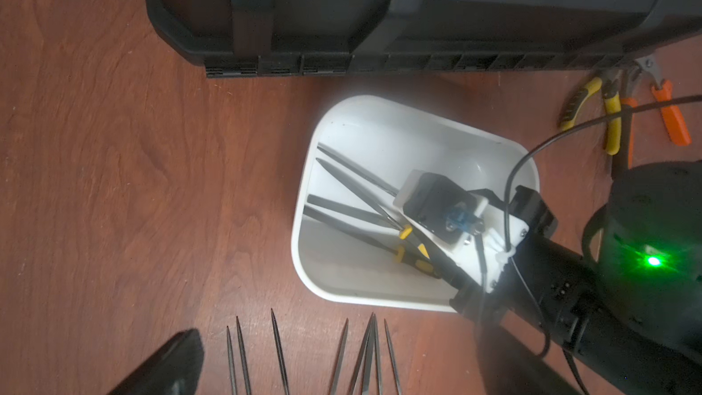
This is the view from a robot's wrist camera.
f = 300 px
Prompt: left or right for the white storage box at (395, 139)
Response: right

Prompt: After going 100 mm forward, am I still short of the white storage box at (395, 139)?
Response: yes

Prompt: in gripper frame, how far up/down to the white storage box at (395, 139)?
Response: down 34 mm

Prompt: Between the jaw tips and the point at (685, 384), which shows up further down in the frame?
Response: the point at (685, 384)

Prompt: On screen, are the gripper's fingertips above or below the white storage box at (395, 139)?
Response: below

